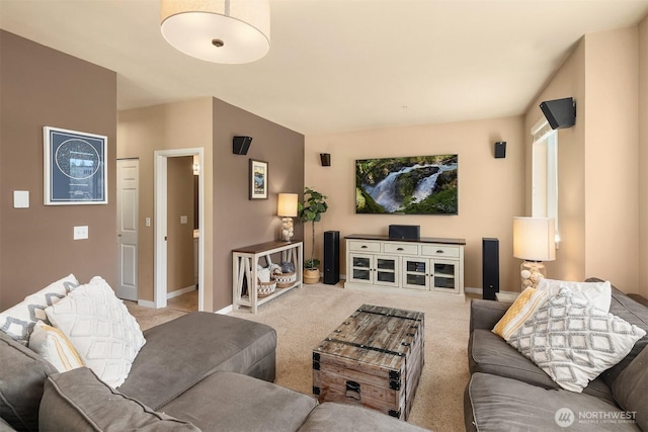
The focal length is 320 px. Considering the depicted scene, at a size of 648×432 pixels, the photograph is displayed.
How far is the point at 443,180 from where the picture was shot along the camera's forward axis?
4816 mm

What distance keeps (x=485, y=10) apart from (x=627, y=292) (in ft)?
7.28

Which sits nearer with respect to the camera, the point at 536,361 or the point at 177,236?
the point at 536,361

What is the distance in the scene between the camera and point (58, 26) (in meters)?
2.23

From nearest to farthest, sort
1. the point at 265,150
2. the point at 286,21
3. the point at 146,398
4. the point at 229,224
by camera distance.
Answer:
the point at 146,398
the point at 286,21
the point at 229,224
the point at 265,150

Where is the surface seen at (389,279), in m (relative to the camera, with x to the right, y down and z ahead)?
(0.99, 0.96, 4.78)

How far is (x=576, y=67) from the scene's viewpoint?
8.14 ft

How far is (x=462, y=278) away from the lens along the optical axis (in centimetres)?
434

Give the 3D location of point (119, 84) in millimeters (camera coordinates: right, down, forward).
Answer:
(-2111, -1362, 3275)

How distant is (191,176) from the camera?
4711 millimetres

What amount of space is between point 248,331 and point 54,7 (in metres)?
2.44

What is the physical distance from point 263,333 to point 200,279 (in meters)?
1.92

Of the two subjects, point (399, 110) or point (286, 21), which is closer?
point (286, 21)

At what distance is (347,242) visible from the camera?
502 cm

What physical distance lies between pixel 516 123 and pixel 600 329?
12.0 feet

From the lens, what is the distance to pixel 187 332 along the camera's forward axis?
6.80 feet

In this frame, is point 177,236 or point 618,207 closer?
point 618,207

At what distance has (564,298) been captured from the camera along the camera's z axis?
69.2 inches

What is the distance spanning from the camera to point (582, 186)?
2363 millimetres

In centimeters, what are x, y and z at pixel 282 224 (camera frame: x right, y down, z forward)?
(-63, 13, 489)

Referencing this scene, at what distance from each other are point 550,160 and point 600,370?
283 centimetres

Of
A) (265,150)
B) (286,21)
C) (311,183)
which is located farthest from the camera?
(311,183)

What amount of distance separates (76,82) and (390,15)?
2619 mm
